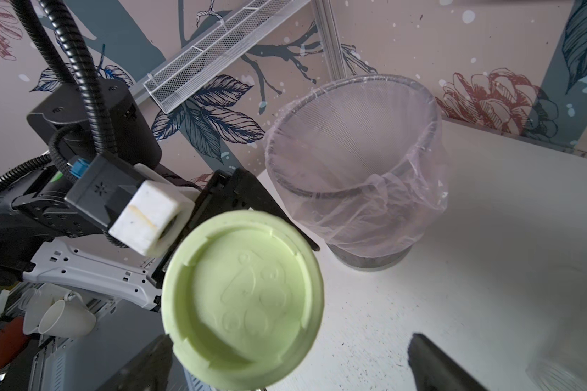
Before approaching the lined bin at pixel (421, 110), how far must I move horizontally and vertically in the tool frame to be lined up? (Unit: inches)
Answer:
Move the gripper 6.9in right and 2.2in up.
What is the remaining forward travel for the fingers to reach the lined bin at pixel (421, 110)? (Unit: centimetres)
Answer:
Around 27.9cm forward.
